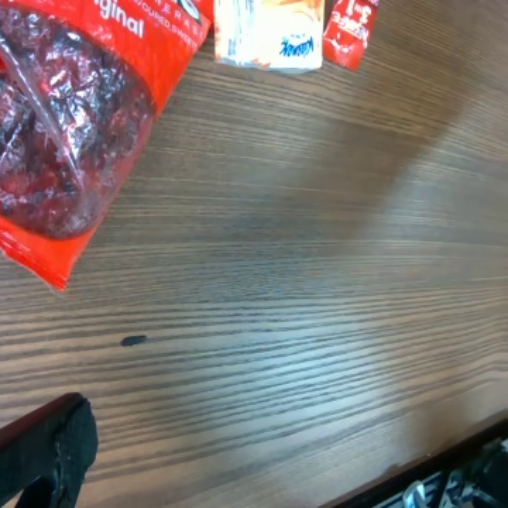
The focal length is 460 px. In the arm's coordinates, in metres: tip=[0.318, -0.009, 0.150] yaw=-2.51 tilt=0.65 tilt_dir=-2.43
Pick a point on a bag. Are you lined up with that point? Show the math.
Bag: pixel (27, 119)
Spot straight below the gripper: (111, 213)
Offset right in the picture ≈ -0.029 m
Offset up in the picture ≈ 0.050 m
Picture right, in the arm's axes = (cos(yaw), sin(yaw)) = (cos(-2.51), sin(-2.51)) = (-0.807, -0.590)
Picture up, in the arm's axes = (-sin(yaw), cos(yaw)) = (0.590, -0.807)
Move = offset right × picture right + offset up × picture up = -0.029 × (-0.807, -0.590) + 0.050 × (0.590, -0.807) = (0.053, -0.023) m
Goal = tip + move = (0.318, -0.009) + (0.053, -0.023) = (0.371, -0.032) m
Distance to move = √(0.053² + (-0.023)²) = 0.058 m
Lined up (within 0.02 m)? 0.058 ≥ 0.02, so no
